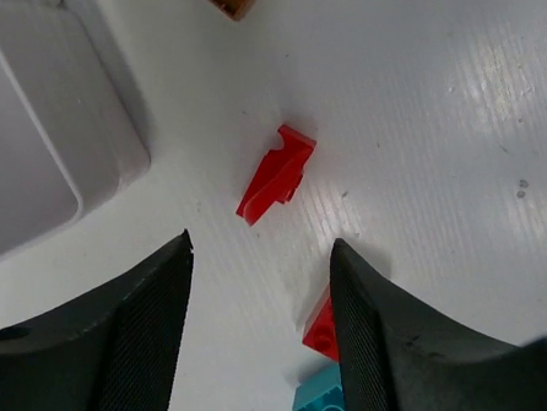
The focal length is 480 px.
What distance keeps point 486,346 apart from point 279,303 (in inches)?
7.87

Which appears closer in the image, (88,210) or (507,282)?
(88,210)

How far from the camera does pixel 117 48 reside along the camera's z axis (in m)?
0.236

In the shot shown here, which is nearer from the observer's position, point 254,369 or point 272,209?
point 272,209

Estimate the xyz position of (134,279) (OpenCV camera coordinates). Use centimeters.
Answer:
(-3.2, 1.7, 10.9)

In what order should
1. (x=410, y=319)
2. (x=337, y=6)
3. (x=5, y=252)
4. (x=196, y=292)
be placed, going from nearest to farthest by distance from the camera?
(x=410, y=319), (x=5, y=252), (x=337, y=6), (x=196, y=292)

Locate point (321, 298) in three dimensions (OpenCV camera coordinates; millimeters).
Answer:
(25, 49, 253)

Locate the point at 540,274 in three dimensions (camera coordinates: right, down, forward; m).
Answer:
(0.133, 0.034, 0.238)

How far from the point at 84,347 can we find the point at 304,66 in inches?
7.08

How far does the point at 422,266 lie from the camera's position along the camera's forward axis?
0.246 metres

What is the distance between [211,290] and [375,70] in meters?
0.146

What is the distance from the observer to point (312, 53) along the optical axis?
0.222m

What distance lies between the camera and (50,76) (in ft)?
0.643

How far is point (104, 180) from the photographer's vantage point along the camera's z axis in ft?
0.671

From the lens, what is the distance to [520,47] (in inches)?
8.15

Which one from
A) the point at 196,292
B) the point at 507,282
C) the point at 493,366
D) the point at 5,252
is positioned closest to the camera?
the point at 493,366

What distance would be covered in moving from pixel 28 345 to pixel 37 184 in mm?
188

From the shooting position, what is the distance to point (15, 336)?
7.7 cm

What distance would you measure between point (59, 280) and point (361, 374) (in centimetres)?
23.7

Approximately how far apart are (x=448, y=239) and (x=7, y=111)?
0.755 ft

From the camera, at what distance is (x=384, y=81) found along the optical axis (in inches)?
8.69

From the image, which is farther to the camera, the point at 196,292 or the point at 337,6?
the point at 196,292

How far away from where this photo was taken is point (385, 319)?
0.283ft
